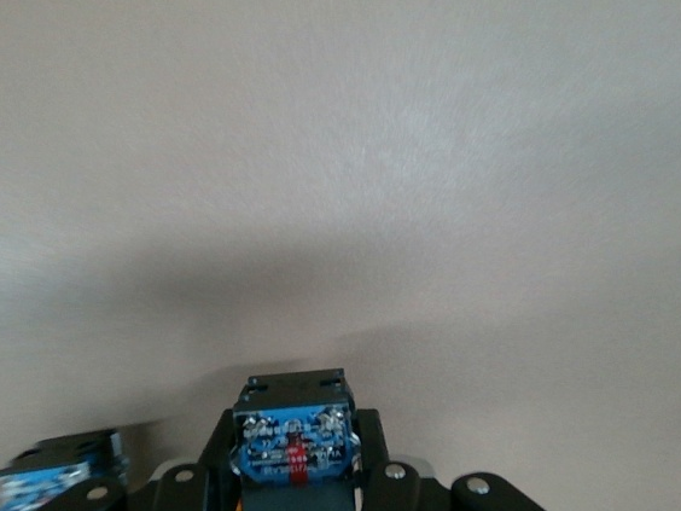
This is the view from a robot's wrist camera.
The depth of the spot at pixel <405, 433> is 20 centimetres.
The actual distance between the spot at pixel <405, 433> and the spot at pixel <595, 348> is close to 9 centimetres.
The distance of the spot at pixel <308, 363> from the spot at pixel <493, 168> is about 11 centimetres.
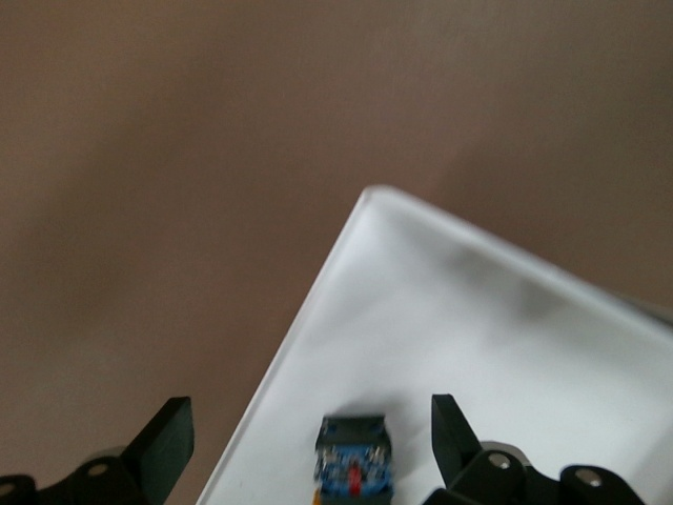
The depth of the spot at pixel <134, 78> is 33 centimetres.
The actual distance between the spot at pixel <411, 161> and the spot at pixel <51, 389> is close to 39 centimetres.
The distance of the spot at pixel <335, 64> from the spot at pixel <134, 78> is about 17 centimetres.
